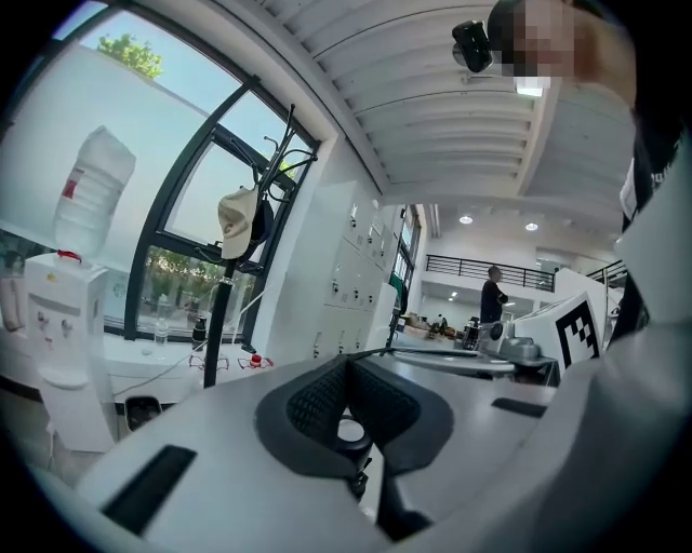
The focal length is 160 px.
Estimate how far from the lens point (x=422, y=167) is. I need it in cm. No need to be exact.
185 centimeters.
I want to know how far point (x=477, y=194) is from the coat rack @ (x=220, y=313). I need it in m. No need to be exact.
2.64 meters.
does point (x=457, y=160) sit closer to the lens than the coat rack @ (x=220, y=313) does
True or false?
False.
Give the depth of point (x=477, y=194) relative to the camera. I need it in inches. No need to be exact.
63 inches.
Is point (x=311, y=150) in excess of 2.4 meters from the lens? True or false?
False.
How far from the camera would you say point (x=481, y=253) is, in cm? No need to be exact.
545 centimeters.
